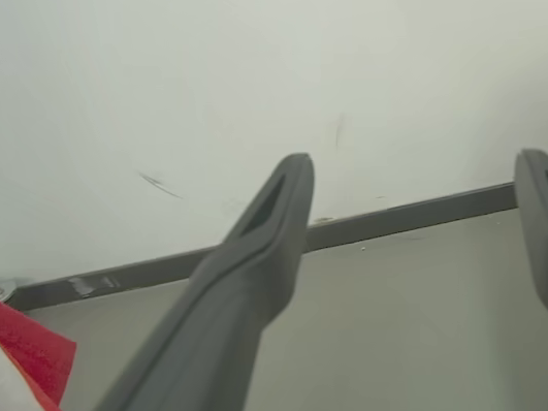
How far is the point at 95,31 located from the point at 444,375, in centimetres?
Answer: 57.8
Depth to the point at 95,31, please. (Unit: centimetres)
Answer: 65.4
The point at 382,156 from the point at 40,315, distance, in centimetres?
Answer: 63.7
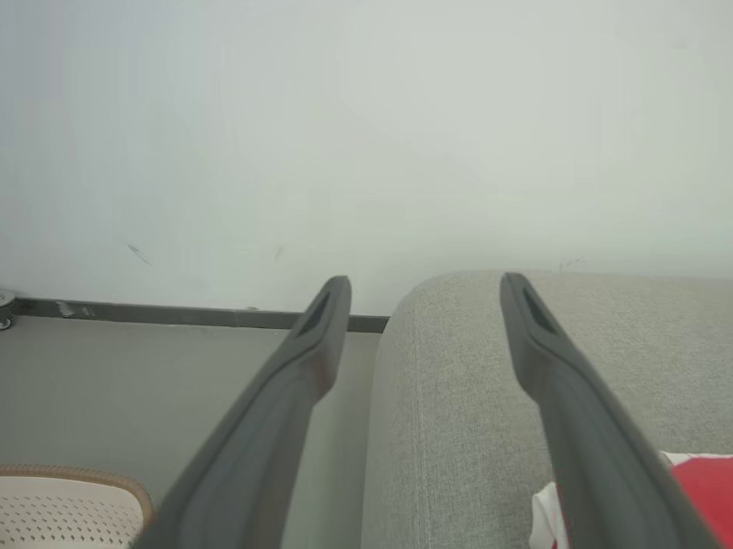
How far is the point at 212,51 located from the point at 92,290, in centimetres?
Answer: 58.5
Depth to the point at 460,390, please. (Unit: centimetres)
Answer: 29.6
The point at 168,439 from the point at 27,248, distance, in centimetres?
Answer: 50.3
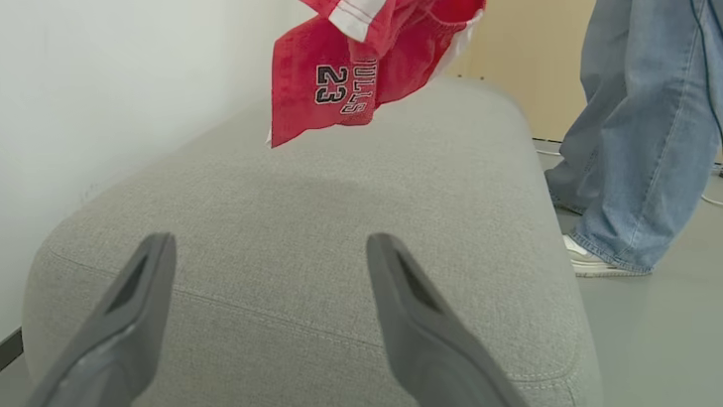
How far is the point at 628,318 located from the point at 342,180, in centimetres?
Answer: 77.6
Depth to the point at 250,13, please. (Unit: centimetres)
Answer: 133.7
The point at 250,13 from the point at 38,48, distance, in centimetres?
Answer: 74.7
